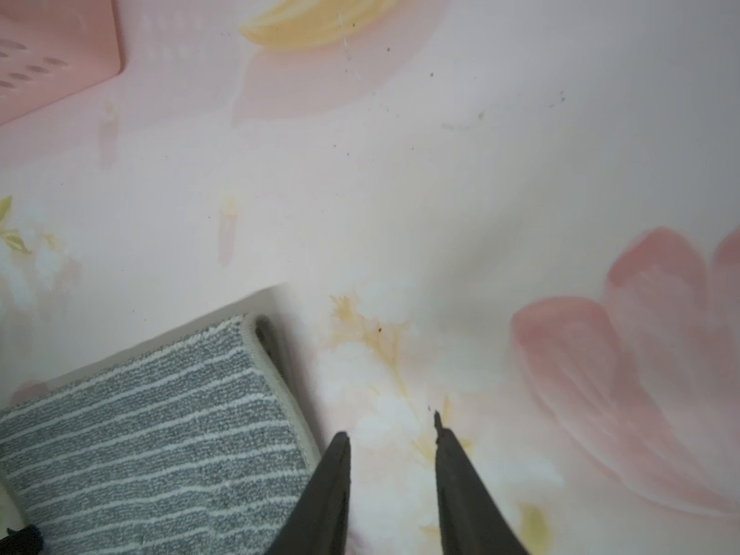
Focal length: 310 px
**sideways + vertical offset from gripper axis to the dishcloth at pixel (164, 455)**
left by 13.3 centimeters / down by 8.2 centimeters

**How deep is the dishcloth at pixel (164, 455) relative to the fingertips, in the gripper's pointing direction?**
about 5.4 centimeters

